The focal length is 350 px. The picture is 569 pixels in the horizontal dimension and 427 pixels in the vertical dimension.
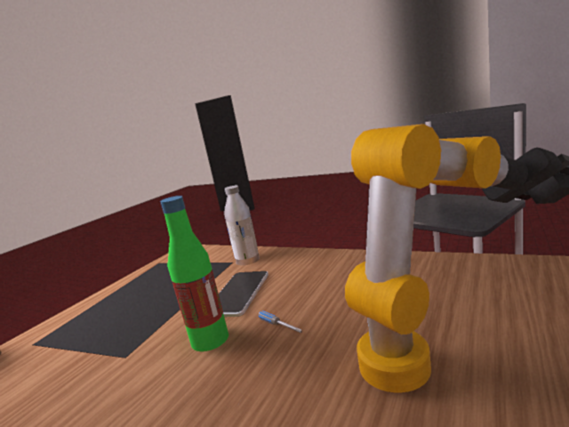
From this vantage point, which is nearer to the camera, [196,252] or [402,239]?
[402,239]

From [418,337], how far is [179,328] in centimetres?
39.0

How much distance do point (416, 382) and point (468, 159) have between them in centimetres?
26.3

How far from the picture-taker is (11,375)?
1.841ft

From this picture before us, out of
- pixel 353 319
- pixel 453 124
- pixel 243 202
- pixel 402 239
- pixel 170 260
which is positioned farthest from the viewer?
pixel 453 124

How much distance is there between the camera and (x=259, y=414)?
15.69 inches

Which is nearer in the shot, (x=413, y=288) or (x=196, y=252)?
(x=413, y=288)

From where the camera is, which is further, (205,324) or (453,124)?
(453,124)

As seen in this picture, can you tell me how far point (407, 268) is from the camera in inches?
14.87

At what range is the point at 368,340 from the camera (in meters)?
0.432

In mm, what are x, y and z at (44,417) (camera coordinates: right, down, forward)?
(-311, 263, 456)

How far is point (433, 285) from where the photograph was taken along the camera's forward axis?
59.1 cm

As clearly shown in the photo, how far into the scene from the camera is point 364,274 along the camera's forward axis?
0.399 m

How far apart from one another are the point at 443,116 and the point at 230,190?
4.139 feet

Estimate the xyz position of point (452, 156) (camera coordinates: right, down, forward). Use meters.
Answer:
(0.193, -0.066, 0.404)

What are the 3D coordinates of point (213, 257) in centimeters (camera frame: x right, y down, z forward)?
(-18.2, 11.3, 90.8)

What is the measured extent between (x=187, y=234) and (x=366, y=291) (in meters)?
0.261

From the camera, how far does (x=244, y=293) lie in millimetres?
670

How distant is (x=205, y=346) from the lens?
52.7 cm

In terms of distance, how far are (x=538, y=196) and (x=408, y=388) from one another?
41.6cm

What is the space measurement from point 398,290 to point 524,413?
164 mm

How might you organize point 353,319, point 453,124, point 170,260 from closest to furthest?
point 170,260 < point 353,319 < point 453,124

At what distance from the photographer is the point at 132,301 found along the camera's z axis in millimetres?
744
